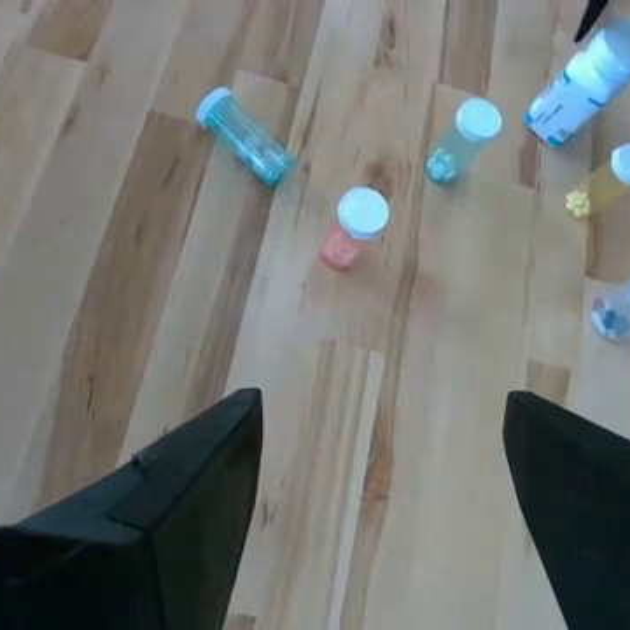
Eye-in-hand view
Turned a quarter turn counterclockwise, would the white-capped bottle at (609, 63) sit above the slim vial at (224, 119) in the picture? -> yes
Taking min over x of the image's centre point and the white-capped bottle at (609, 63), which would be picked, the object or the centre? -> the centre
